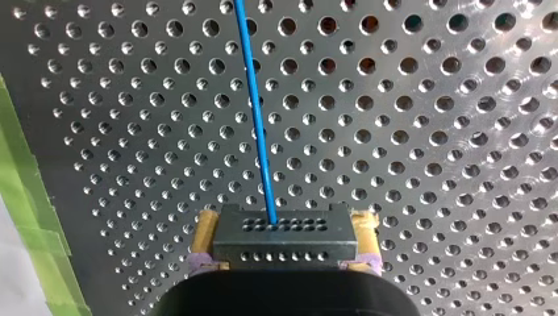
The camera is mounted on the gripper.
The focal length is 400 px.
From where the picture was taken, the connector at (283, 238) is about 11 centimetres away.
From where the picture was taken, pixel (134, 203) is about 29 centimetres away.
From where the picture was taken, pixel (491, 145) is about 21 centimetres away.
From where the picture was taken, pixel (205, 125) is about 24 centimetres away.
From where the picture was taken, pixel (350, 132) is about 22 centimetres away.
